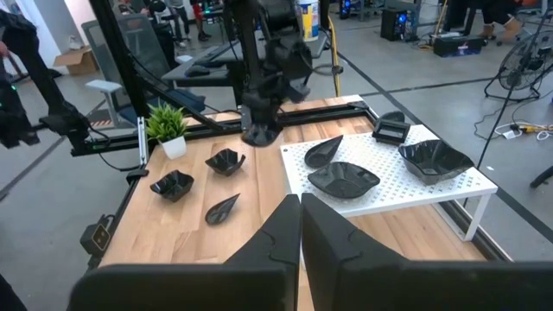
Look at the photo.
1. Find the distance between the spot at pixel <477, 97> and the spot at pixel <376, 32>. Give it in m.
about 3.12 meters
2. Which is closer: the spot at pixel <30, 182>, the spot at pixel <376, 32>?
the spot at pixel <30, 182>
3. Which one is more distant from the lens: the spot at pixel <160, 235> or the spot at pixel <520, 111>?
the spot at pixel <520, 111>
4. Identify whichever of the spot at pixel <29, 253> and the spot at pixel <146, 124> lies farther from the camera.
the spot at pixel <29, 253>
